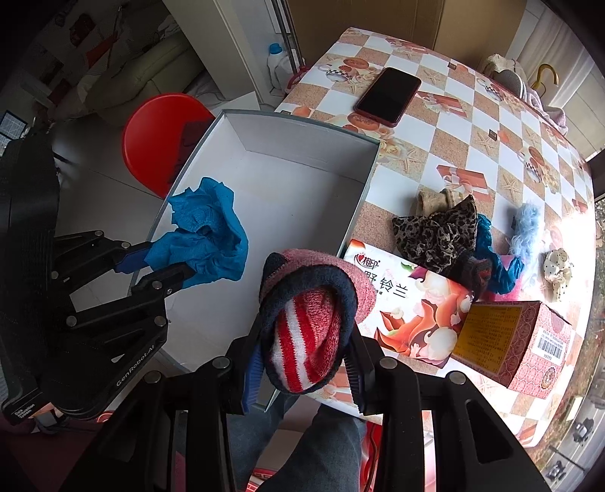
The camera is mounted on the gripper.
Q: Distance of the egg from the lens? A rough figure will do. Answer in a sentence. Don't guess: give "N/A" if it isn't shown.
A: N/A
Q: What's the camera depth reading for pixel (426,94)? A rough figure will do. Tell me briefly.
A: Estimated at 12 in.
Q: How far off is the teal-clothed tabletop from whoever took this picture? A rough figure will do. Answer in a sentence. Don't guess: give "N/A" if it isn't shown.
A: N/A
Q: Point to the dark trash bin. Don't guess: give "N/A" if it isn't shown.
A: N/A
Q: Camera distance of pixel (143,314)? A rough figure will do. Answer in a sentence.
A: Pixel (143,314) sits about 4 in away.
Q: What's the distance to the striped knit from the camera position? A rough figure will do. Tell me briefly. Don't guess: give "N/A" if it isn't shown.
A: Maybe 4 in.
